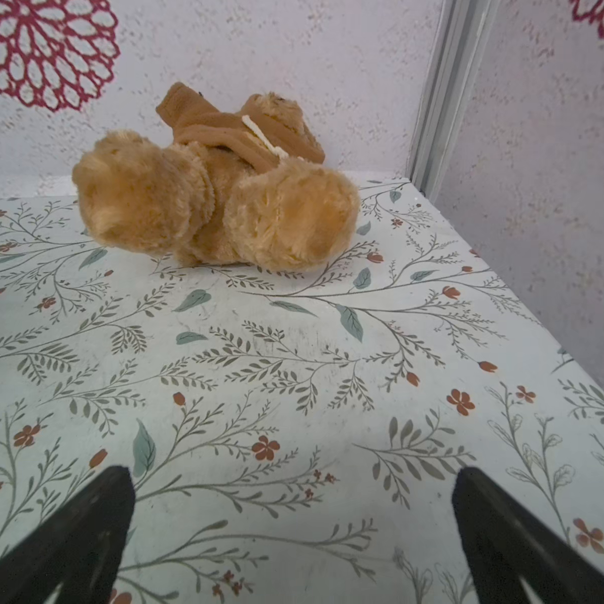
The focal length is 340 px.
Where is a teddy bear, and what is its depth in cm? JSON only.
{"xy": [217, 200], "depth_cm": 26.8}
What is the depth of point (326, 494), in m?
0.182
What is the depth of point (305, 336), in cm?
26.2
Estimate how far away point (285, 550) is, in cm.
16.4
